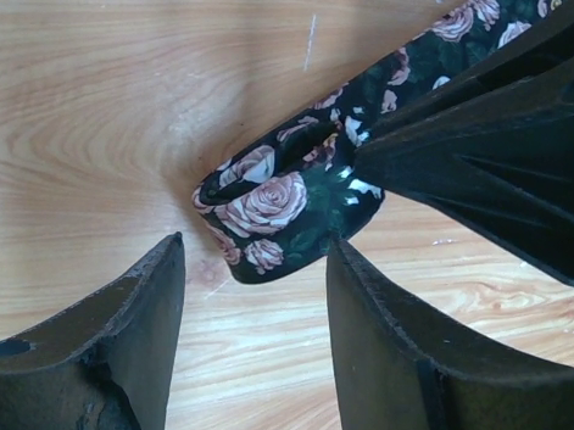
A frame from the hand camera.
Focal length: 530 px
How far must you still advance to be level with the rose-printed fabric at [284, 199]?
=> 2.7 centimeters along the approach axis.
